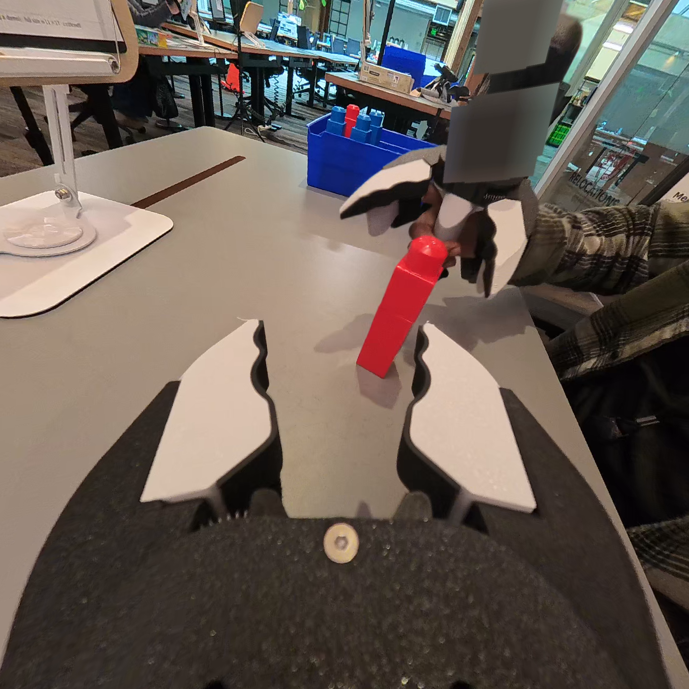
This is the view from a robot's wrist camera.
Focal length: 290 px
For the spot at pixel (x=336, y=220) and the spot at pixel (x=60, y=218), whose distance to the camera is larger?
The spot at pixel (x=336, y=220).
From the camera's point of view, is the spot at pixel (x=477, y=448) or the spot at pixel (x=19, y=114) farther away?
The spot at pixel (x=19, y=114).
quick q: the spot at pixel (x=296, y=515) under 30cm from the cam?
Yes.
